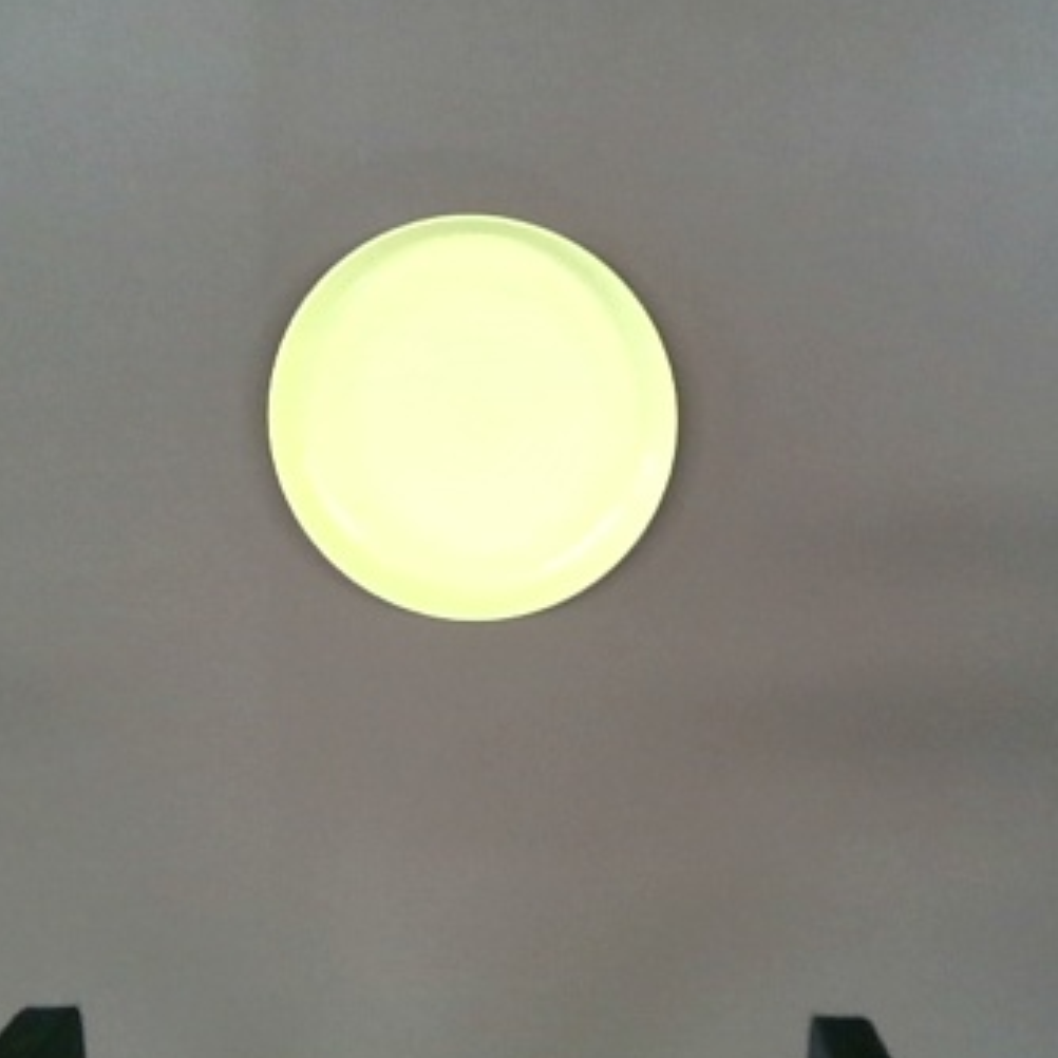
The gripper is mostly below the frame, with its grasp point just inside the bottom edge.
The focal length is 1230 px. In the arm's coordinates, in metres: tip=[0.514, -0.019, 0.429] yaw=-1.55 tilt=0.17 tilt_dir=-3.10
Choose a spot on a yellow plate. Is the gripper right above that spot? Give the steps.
Yellow plate: at (473, 419)
Spot straight below the gripper: (503, 470)
Error right in the picture ≈ -0.013 m
Error up in the picture ≈ 0.024 m
Picture right, in the arm's axes = (cos(yaw), sin(yaw)) = (cos(-1.55), sin(-1.55)) = (0.021, -1.000)
Picture up, in the arm's axes = (-sin(yaw), cos(yaw)) = (1.000, 0.021)
Move = error right · picture right + error up · picture up = -0.013 · (0.021, -1.000) + 0.024 · (1.000, 0.021) = (0.024, 0.014) m
Goal = tip + move = (0.514, -0.019) + (0.024, 0.014) = (0.538, -0.005) m
Distance to move = √(0.024² + 0.014²) = 0.028 m
Lined up (within 0.02 m)? 0.028 ≥ 0.02, so no
